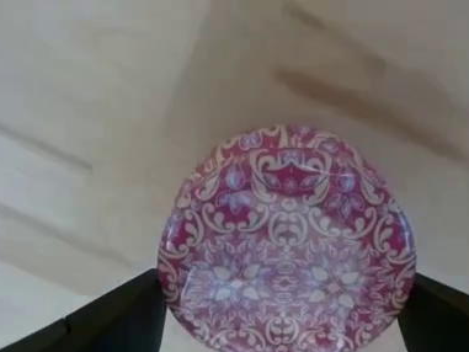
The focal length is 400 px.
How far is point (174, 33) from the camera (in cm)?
10.5
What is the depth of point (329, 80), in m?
0.109
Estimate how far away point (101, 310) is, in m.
0.078
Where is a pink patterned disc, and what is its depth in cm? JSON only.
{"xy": [287, 259], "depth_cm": 8.9}
